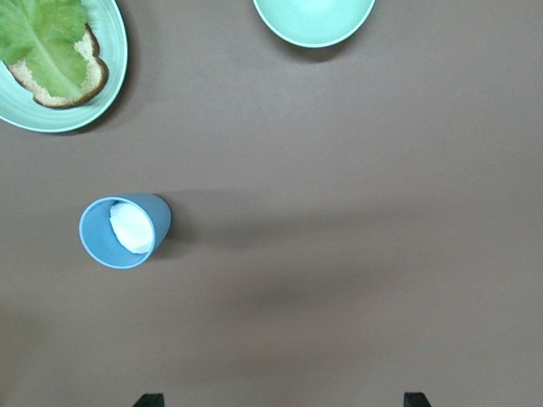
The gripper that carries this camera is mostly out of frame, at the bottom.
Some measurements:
gripper approach distance the blue cup at pixel (100, 241) = 12 in.
tool-frame planar gripper move to the blue cup at pixel (100, 241) = Left: 9 in, up: 2 in.
